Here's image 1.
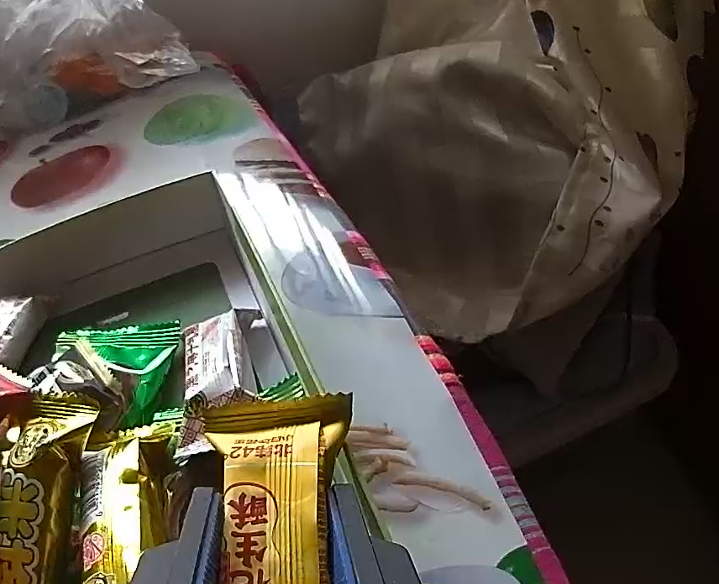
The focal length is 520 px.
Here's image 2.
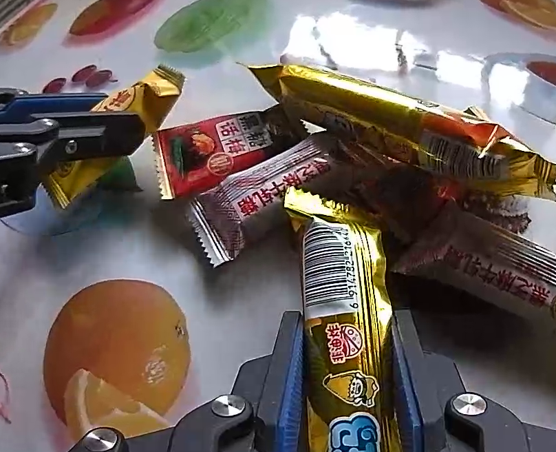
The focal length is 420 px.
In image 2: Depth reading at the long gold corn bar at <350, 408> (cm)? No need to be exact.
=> It's about 9 cm away.
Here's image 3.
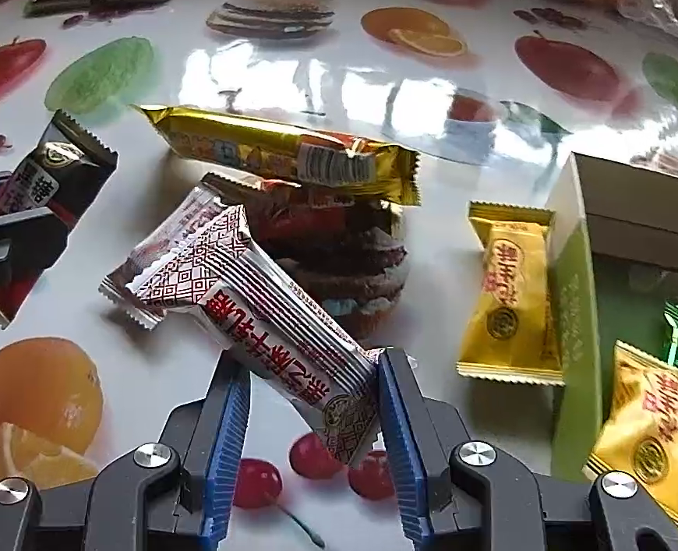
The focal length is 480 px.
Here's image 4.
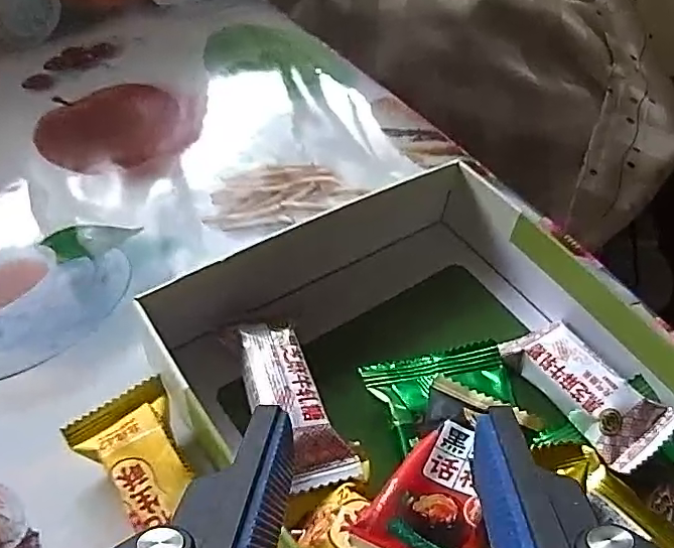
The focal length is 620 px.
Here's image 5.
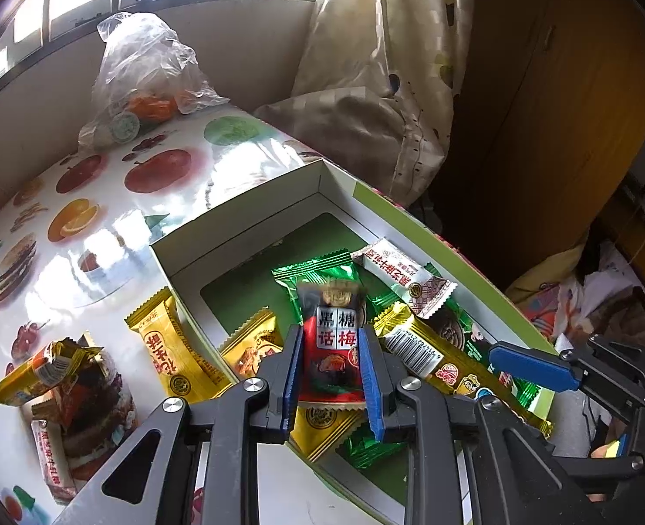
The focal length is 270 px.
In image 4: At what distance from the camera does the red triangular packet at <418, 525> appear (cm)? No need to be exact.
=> It's about 16 cm away.
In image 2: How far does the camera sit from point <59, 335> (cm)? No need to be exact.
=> Roughly 15 cm from the viewpoint.
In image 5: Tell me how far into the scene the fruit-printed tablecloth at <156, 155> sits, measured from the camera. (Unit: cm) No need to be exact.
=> Estimated at 26 cm.
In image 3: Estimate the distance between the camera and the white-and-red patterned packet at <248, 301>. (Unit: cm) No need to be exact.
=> Estimated at 10 cm.
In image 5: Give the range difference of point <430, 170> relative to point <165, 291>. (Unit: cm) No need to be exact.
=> 35 cm farther.
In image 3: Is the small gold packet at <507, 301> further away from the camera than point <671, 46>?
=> nope
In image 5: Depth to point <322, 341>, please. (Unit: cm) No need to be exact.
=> That's 11 cm.
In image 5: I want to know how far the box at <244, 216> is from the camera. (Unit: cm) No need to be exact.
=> 18 cm or so.
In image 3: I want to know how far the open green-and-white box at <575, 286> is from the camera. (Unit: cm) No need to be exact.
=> Somewhere near 16 cm.
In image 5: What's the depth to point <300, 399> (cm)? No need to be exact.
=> Depth: 10 cm.
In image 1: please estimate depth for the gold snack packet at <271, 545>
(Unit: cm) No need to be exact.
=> 10 cm.
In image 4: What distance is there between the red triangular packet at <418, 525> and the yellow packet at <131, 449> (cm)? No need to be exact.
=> Roughly 9 cm in a straight line.
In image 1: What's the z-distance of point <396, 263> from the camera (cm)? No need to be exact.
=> About 56 cm.
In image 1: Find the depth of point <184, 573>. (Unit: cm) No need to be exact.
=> About 8 cm from the camera.
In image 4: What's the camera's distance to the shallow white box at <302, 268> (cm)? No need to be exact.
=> I'd say 23 cm.
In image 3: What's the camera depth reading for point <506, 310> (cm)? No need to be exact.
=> It's roughly 17 cm from the lens.
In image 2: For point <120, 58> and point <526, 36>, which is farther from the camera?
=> It would be point <120, 58>.
